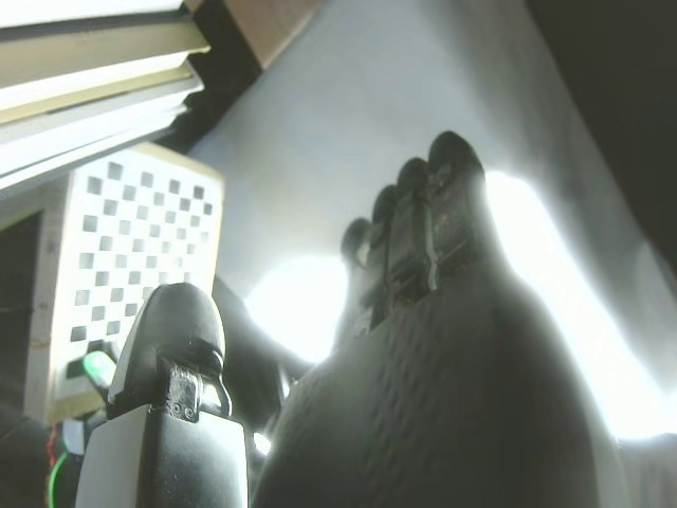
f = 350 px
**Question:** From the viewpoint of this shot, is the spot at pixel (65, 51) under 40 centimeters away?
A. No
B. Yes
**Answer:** B

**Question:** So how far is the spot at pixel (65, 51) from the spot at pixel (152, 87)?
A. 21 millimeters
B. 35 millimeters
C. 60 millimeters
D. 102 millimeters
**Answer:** C

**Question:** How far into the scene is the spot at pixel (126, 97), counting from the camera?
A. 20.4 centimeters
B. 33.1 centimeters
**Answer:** A

